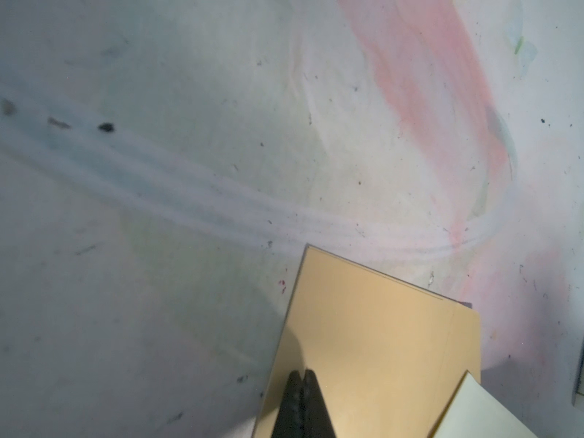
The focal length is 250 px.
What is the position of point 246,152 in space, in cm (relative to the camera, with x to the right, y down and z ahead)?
(-1.6, -2.1, 8.9)

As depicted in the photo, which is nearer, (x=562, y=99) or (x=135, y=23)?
(x=135, y=23)

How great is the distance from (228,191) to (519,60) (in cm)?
22.0

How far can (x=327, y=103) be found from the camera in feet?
0.34

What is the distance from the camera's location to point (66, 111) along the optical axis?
68 mm

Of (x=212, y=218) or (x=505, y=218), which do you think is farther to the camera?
(x=505, y=218)

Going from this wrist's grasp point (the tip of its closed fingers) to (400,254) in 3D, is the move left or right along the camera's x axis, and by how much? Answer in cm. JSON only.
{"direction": "right", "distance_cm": 5.3}

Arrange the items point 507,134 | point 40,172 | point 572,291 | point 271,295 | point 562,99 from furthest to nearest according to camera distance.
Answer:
point 572,291 → point 562,99 → point 507,134 → point 271,295 → point 40,172

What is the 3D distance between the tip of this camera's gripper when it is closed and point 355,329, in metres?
0.03

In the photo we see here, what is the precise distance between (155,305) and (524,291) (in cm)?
25.2

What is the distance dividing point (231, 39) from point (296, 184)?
0.162 feet

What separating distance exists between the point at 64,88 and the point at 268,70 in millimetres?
59

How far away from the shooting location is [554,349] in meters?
0.21

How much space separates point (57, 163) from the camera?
0.220 feet

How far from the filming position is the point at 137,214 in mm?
74

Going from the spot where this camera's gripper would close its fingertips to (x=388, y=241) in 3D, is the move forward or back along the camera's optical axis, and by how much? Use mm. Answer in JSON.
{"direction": "forward", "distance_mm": 29}

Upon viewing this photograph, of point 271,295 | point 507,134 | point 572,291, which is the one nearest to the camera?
point 271,295

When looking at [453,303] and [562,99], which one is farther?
[562,99]

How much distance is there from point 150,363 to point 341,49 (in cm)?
12.9

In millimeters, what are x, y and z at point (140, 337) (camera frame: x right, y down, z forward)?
(-45, 33, 73)

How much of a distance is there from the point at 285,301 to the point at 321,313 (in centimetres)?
1.8

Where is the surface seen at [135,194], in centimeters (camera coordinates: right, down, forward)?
(-4.5, -0.6, 7.4)

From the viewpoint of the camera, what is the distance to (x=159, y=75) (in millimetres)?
78

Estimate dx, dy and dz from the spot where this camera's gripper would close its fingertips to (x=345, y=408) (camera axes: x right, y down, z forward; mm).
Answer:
(22, 22, 15)

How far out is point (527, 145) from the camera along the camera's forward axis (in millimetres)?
181

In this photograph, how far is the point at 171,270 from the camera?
7.7 cm

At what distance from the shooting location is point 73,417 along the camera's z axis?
2.58 inches
